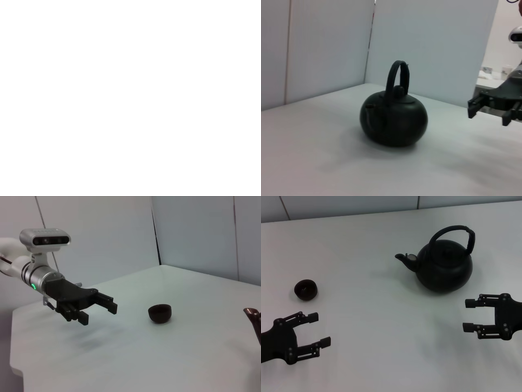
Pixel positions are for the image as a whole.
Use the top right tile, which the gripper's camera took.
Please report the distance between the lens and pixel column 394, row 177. 37.0 cm
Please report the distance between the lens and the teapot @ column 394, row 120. 43.1 cm
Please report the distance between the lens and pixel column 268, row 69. 52.2 cm
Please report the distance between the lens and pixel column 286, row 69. 56.6 cm
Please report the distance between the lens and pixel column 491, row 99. 42.2 cm
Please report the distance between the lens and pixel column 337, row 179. 34.5 cm
